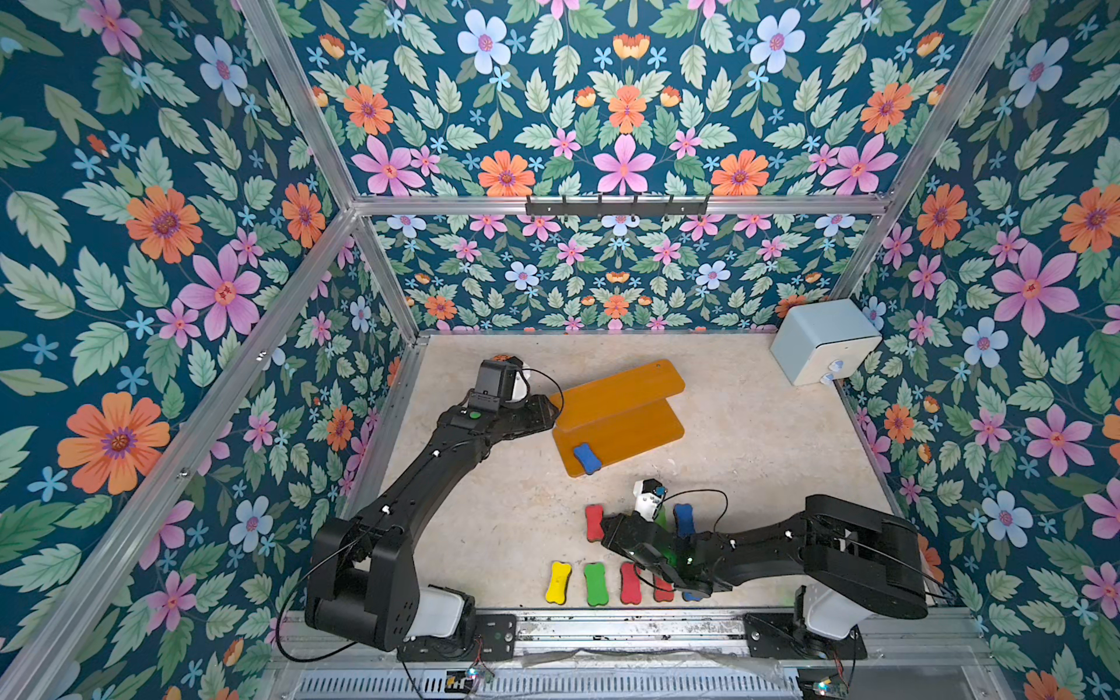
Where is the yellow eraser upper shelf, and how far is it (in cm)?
(560, 573), 81.2 cm
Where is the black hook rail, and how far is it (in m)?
(564, 208), 0.936 m
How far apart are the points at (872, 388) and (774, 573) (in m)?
0.717
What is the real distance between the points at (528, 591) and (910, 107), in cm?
117.2
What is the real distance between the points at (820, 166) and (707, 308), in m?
0.433
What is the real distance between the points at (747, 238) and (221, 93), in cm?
102.9
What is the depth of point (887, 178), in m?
0.929
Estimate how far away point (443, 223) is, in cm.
100.5
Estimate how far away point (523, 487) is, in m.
0.939
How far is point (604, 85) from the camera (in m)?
0.782
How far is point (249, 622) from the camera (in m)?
0.701
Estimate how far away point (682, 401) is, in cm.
108.7
